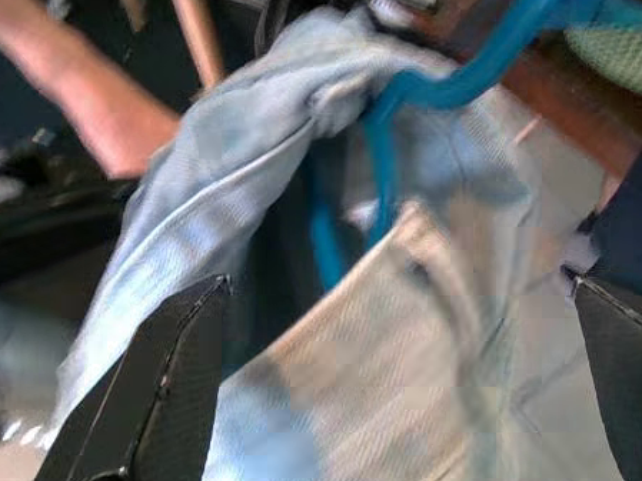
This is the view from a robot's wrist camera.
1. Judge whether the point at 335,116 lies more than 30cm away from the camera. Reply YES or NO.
NO
